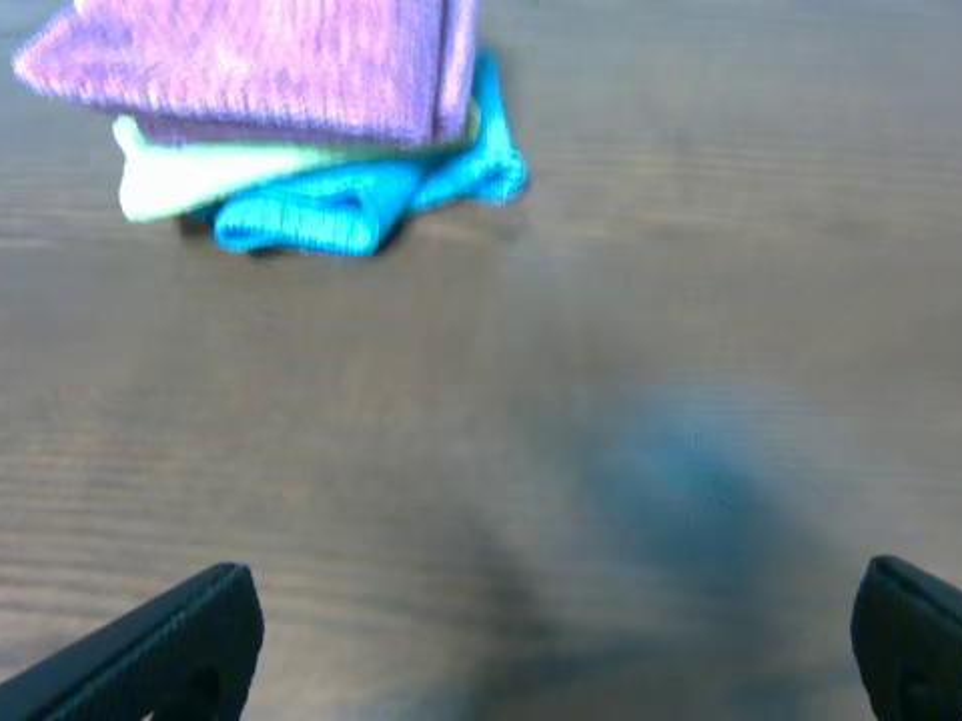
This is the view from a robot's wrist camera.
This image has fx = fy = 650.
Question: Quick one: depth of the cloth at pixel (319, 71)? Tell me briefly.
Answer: I'd estimate 9.6 in.

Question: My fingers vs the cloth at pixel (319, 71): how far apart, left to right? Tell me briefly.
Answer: Best guess: 3.3 in to the left.

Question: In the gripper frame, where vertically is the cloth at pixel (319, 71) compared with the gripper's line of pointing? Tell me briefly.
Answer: You need 2.5 in up.

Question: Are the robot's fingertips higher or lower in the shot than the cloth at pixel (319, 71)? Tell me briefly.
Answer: The robot's fingertips are lower in the shot.

